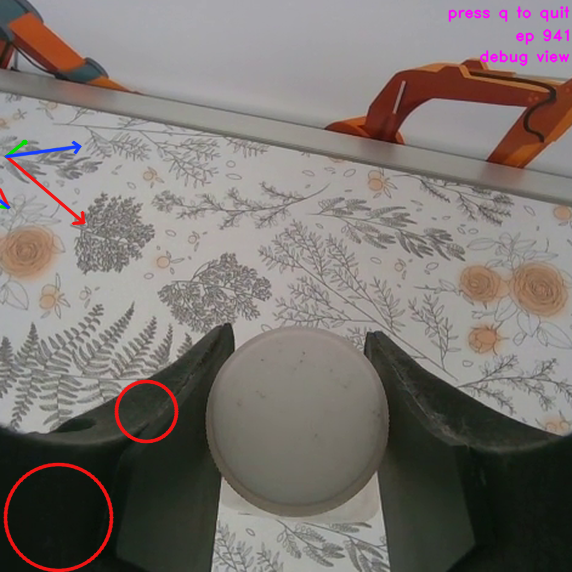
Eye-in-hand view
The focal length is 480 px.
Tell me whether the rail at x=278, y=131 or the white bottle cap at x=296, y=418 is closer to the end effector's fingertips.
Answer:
The white bottle cap.
